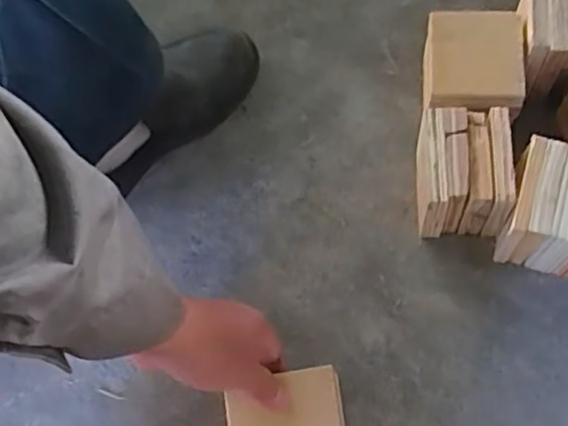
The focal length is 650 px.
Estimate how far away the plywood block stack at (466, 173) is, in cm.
61.9
